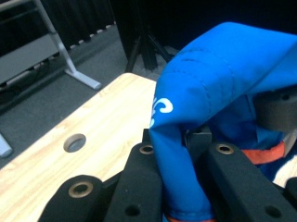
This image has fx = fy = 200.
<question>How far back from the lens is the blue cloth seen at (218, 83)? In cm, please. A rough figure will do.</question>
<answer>Estimated at 7 cm.</answer>
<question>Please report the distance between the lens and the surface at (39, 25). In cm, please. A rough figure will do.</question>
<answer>Approximately 178 cm.</answer>
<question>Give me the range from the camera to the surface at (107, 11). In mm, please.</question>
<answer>It's 2315 mm away.</answer>
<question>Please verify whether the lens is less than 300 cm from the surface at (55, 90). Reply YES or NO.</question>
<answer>YES</answer>
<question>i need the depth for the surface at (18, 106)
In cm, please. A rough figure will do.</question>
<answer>Close to 164 cm.</answer>
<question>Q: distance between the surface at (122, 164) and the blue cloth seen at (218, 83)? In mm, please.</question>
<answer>I'd say 334 mm.</answer>
